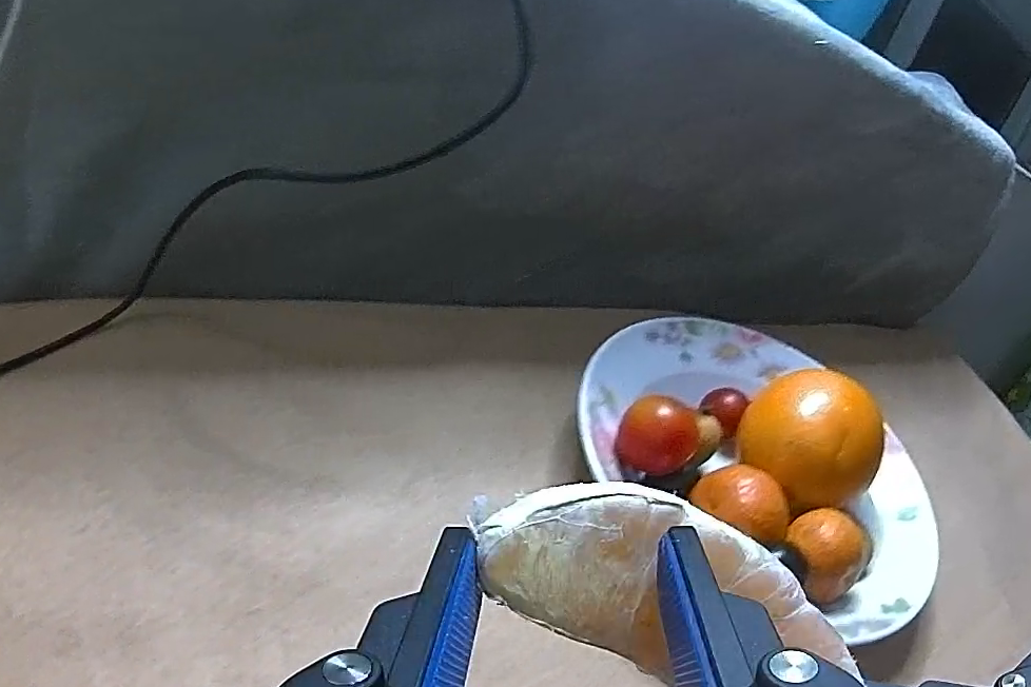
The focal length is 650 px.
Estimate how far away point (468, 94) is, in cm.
23.9
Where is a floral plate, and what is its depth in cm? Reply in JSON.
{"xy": [679, 356], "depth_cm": 31.0}
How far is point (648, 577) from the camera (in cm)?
12.6
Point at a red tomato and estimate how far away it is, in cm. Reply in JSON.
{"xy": [656, 432], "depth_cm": 23.2}
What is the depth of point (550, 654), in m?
0.196
